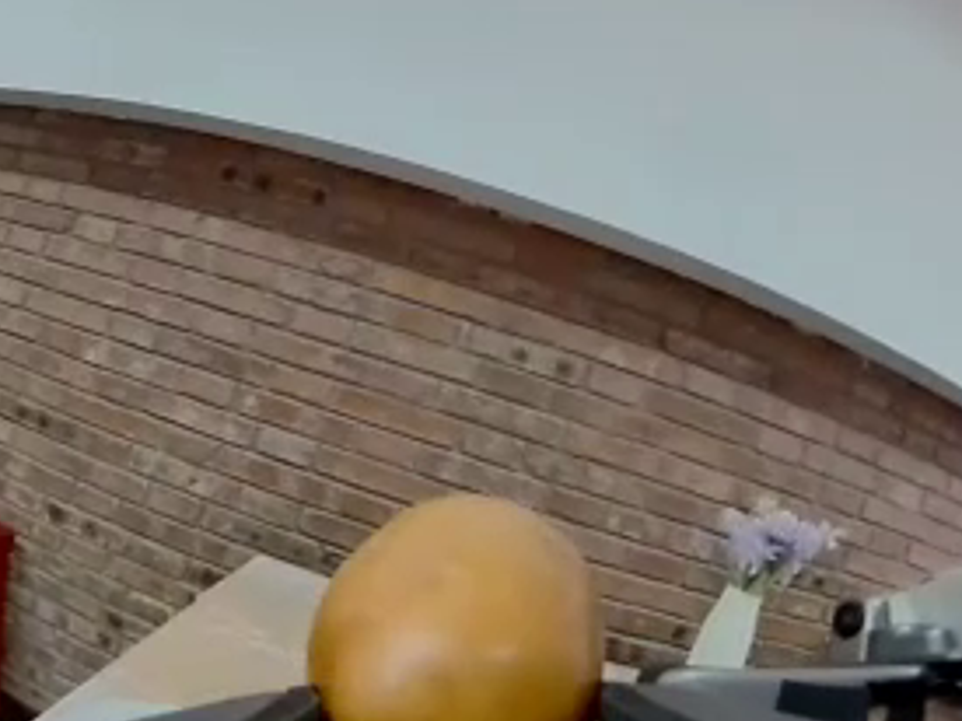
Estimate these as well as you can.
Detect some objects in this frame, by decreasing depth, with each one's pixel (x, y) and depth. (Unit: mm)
white vase: [725, 638]; 646 mm
purple flower: [767, 547]; 625 mm

